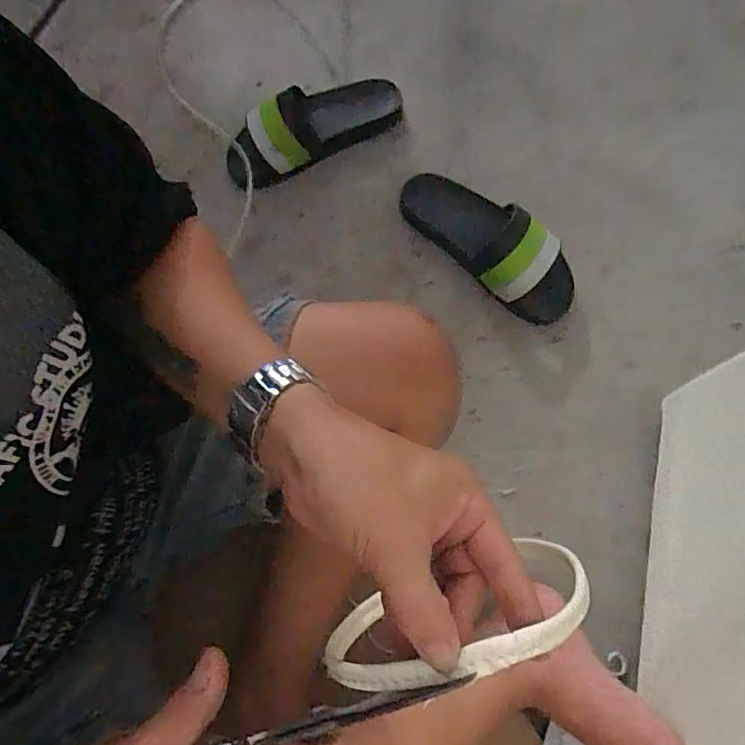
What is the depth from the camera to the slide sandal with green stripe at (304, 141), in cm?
76.6
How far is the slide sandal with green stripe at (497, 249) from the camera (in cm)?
70.2
